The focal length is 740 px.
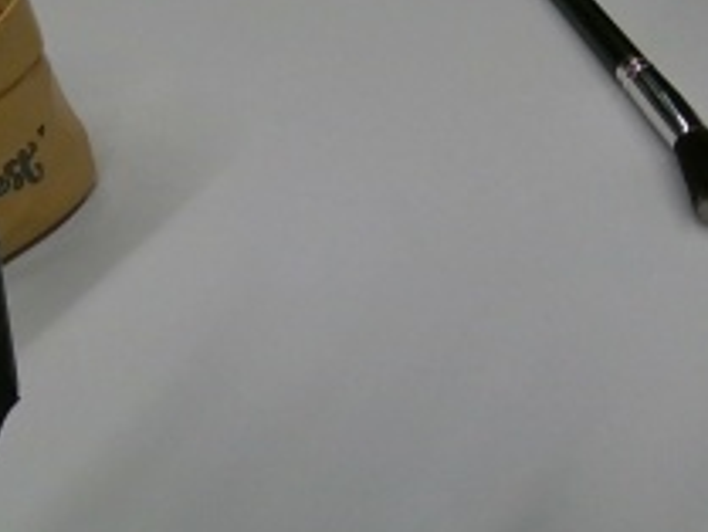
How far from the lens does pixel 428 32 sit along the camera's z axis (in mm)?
319

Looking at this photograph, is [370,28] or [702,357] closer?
[702,357]

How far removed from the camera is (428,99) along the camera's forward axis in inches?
11.30

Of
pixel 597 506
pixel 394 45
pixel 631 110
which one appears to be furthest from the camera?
pixel 394 45

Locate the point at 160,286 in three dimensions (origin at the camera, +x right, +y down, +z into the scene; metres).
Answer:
(-0.062, 0.006, 0.233)

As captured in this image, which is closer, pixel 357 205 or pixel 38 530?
pixel 38 530

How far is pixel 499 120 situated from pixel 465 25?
0.218 ft

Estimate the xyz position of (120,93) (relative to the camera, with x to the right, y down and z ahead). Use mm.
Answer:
(-98, -73, 303)

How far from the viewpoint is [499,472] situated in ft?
0.612

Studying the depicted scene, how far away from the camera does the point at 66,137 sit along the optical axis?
0.241 metres

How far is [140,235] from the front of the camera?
24.8 centimetres

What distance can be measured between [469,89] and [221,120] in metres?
0.098

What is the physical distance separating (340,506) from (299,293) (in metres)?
0.069

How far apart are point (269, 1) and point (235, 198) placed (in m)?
0.132

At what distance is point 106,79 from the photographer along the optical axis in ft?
1.017

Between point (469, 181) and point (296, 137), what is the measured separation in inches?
2.68

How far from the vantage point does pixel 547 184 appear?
252 mm

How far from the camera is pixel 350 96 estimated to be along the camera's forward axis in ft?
0.955

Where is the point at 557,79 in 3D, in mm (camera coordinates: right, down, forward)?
(79, -73, 290)

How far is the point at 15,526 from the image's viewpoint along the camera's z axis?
183 millimetres

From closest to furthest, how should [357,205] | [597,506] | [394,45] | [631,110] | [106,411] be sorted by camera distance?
[597,506] < [106,411] < [357,205] < [631,110] < [394,45]

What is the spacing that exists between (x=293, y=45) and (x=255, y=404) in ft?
0.580
